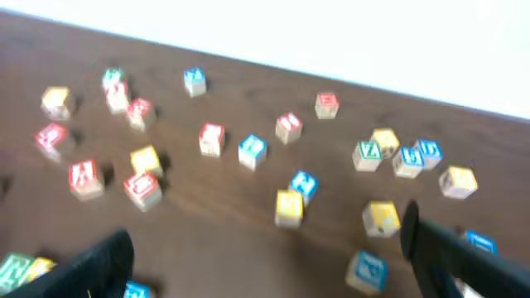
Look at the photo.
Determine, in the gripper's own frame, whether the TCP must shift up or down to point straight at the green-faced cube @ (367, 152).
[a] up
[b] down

b

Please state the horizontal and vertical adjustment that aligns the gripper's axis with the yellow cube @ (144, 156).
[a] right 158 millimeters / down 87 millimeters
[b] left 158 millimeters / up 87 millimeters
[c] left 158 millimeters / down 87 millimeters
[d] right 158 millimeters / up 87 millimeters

c

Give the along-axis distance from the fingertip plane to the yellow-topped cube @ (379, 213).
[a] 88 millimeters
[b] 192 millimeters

b

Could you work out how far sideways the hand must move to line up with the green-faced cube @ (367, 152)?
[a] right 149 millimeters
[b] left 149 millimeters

a

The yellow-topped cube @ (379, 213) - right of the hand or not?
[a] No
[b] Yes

b

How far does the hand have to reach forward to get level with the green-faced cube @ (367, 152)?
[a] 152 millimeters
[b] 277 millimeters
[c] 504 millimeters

b

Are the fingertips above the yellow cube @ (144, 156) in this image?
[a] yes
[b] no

b

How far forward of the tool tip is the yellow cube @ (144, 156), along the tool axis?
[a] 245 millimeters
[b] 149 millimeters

a

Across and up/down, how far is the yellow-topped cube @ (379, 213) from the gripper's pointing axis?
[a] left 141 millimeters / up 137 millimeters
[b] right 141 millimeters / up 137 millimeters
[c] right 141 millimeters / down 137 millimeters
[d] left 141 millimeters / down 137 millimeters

c

